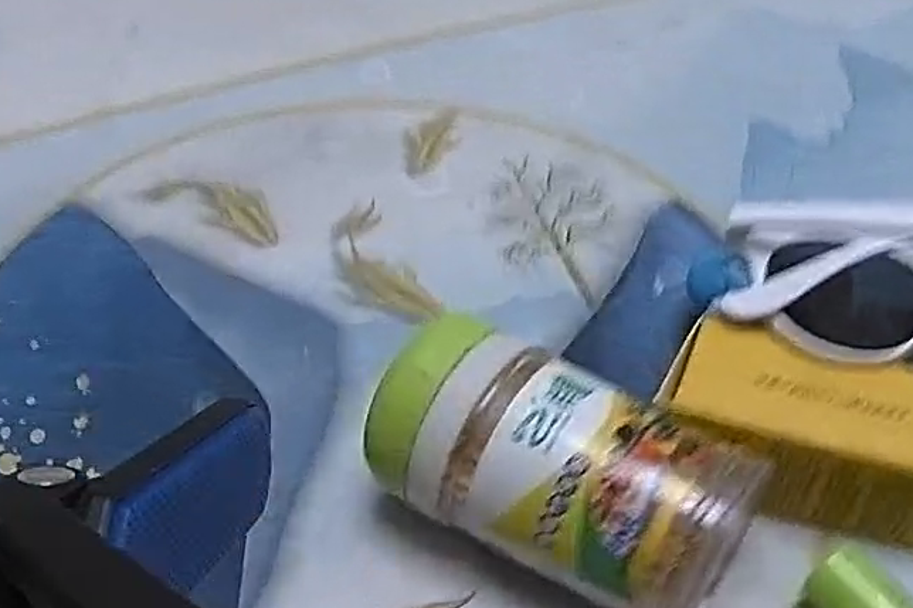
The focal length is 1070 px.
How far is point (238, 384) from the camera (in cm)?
26.6
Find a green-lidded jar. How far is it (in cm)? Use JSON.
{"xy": [492, 434], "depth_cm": 21.2}
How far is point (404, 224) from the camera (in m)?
0.319
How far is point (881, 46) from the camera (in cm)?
42.1
